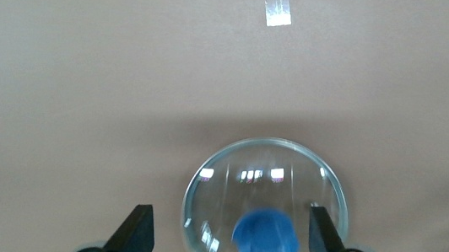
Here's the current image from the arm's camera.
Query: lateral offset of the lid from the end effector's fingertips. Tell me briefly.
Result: Something like 0.3in right.
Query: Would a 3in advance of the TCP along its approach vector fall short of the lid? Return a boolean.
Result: True
